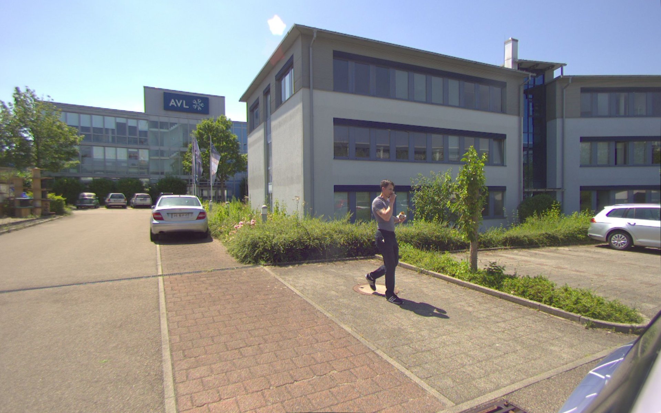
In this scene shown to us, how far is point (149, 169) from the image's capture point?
44.0 meters

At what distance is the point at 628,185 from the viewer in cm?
2294

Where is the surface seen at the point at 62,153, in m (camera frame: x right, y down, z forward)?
(-24.26, -4.36, 31.48)

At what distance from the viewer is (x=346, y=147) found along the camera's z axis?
17.3 meters

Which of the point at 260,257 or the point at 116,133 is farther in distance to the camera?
the point at 116,133

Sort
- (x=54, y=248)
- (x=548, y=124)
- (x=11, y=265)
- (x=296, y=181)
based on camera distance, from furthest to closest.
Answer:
(x=548, y=124) > (x=296, y=181) > (x=54, y=248) > (x=11, y=265)

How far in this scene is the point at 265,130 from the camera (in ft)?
75.6

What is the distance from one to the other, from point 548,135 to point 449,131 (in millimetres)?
9443

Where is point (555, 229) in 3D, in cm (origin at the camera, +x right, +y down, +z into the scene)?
(794, 89, 1183)

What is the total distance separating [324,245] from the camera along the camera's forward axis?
26.4 ft

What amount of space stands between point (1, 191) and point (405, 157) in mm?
23247

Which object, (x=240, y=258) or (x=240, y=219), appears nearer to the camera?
(x=240, y=258)

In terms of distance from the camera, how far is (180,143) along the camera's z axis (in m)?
47.0

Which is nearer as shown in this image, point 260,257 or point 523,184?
point 260,257

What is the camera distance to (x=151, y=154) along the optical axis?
1791 inches

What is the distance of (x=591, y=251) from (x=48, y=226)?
21.7 m

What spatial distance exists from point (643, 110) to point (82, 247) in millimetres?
32439

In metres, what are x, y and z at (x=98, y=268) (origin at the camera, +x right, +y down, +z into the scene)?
(-4.44, 1.25, 6.67)

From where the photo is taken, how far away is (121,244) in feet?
32.9

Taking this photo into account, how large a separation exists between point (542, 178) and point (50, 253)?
26809 millimetres

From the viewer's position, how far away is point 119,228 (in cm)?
1467

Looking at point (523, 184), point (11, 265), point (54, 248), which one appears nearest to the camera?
point (11, 265)

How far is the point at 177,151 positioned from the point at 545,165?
41469mm
